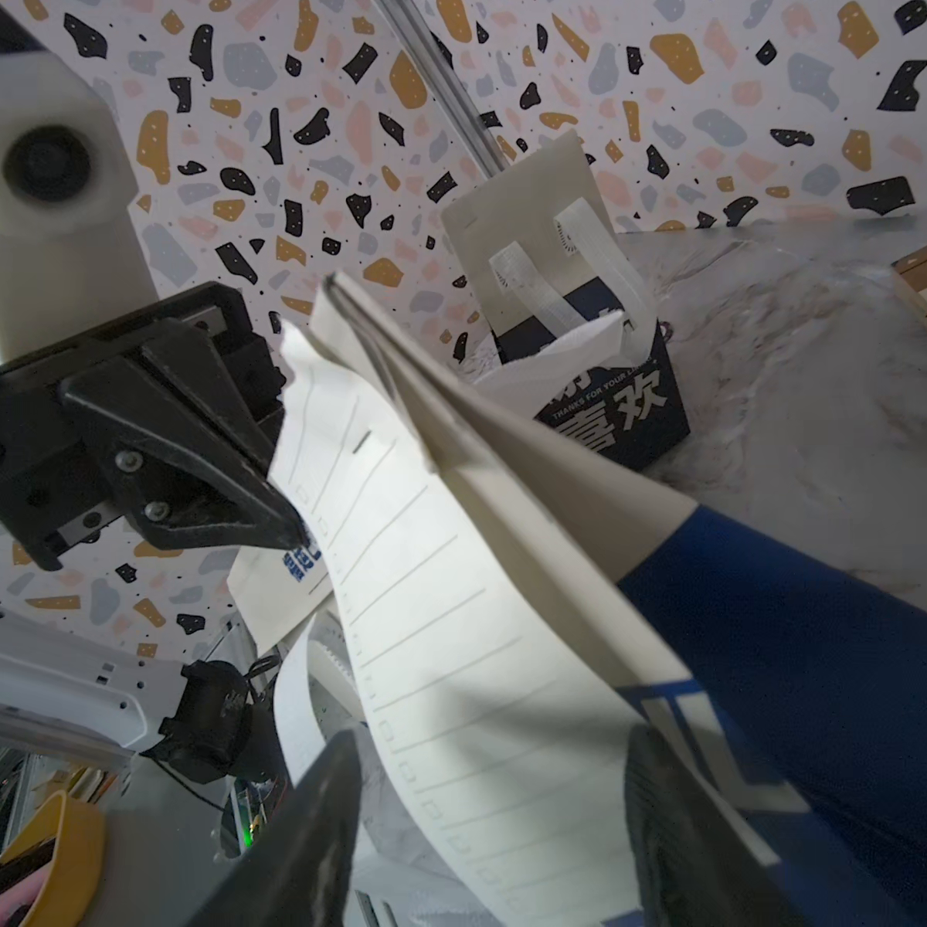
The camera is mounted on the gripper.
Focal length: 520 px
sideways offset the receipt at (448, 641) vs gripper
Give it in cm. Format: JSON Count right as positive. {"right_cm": -1}
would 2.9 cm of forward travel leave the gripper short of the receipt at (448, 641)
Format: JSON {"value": false}
